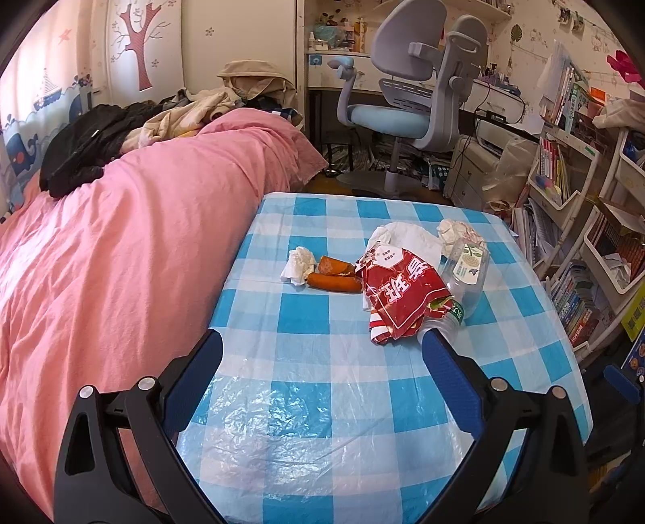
Going by the photo, to move the plastic bottle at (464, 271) to where the white tissue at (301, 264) is, would you go right or left?
left
Does the pink cover at (113, 277) need moving right or left to be centred horizontally in the frame?
right
right or left: where does the white tissue have to go to get to the red wrapper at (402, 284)?
right
Is the white tissue thinner than 0.58 in in width? Write 1 for yes and 0 for no.
0
